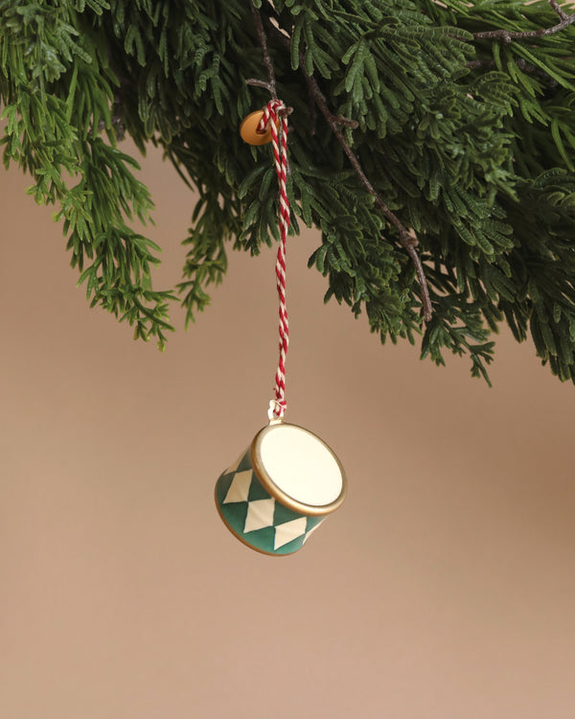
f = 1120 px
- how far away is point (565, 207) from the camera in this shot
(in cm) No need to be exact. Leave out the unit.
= 40
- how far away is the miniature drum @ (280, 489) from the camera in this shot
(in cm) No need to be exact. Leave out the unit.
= 41
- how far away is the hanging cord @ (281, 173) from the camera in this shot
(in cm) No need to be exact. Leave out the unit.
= 42
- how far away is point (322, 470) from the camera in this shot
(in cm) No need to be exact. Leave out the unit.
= 43
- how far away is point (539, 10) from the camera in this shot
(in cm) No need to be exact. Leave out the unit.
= 44
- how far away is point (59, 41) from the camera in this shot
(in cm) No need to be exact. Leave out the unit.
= 40
